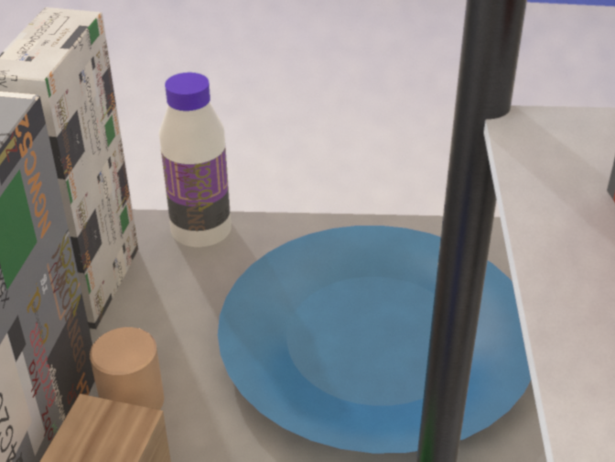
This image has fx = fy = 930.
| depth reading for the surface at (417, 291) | 64.7 centimeters. |
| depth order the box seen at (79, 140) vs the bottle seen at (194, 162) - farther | The bottle. |
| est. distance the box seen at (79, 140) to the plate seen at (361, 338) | 21.8 centimeters. |
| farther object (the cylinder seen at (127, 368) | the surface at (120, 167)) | The surface at (120, 167). |
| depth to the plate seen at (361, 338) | 61.1 centimeters. |
